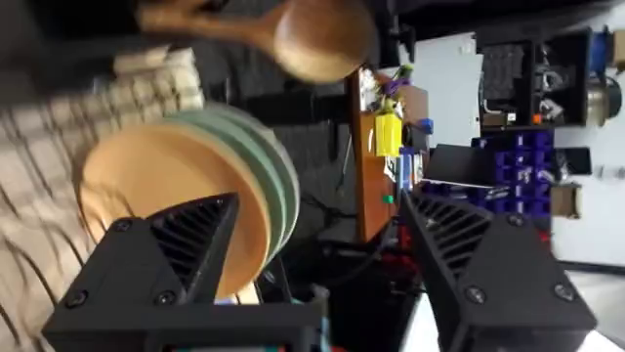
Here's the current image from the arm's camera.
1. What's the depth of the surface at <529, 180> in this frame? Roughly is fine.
Approximately 383 cm.
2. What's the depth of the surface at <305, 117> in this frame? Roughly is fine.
Approximately 165 cm.
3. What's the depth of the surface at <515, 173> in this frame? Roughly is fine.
Approximately 386 cm.
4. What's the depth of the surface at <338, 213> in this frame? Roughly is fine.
Approximately 312 cm.
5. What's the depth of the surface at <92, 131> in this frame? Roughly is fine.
Approximately 34 cm.
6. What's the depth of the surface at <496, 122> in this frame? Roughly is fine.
Approximately 365 cm.
